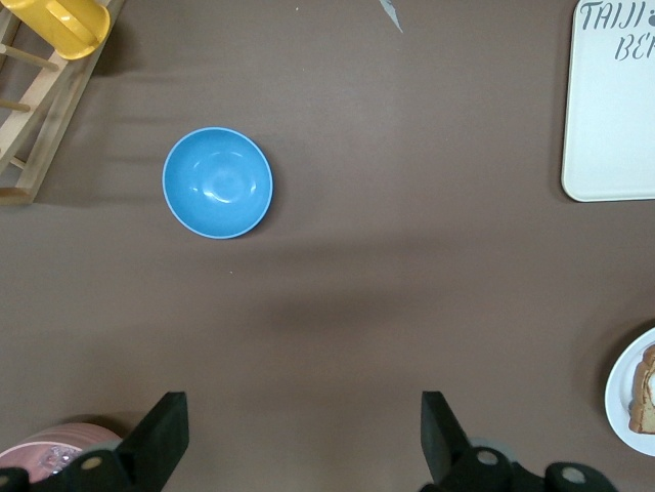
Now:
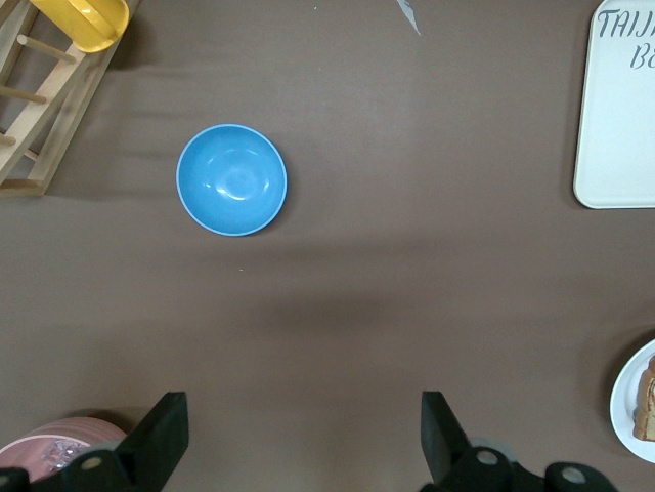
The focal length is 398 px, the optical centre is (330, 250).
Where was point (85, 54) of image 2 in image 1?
[68, 62]
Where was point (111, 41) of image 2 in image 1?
[92, 47]
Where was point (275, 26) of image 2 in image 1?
[258, 28]
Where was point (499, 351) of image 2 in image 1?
[492, 347]
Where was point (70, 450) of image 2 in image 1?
[66, 456]
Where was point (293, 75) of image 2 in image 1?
[276, 76]
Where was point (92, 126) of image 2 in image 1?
[78, 133]
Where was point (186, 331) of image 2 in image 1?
[179, 335]
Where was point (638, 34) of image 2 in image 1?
[621, 25]
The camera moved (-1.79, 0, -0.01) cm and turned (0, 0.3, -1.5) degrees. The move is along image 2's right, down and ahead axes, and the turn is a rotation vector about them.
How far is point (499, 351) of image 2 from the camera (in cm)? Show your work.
In image 1: (492, 347)
Lens distortion: small
Without the rotation = (492, 347) rotated by (0, -0.3, 1.5) degrees = (487, 351)
Shift in x = 487 − 499 = -12 px
Pixels from centre = 487 − 330 = 157 px
Depth = (focal length × move right − pixels from centre × move ahead) ÷ shift = (398 × (-1.79) − 157 × (-0.01)) ÷ (-12) = (-712.42 − (-1.57)) ÷ (-12) = -710.85 ÷ (-12) = 59.2 cm
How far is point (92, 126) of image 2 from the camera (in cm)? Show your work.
In image 1: (78, 133)
Lens distortion: small
Without the rotation = (78, 133) rotated by (0, -0.3, 1.5) degrees = (78, 126)
Shift in x = 78 − 92 = -14 px
Pixels from centre = 78 − 330 = -252 px
Depth = (focal length × move right − pixels from centre × move ahead) ÷ shift = (398 × (-1.79) − (-252) × (-0.01)) ÷ (-14) = (-712.42 − 2.52) ÷ (-14) = -714.94 ÷ (-14) = 51.1 cm
